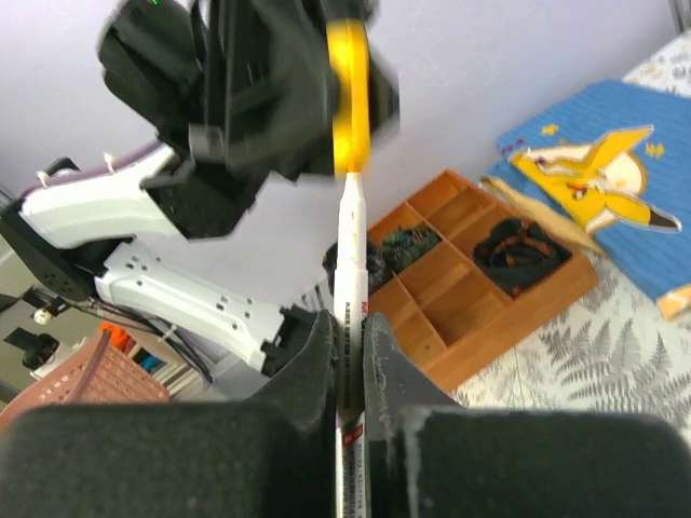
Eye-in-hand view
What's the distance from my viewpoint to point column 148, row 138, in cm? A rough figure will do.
Around 70cm
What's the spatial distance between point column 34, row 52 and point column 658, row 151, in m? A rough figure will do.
Around 0.81m
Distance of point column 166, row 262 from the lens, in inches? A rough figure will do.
Around 20in
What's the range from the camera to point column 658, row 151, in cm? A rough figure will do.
Around 56cm
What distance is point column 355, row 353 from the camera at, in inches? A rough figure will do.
Around 4in
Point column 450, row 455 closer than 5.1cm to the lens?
Yes
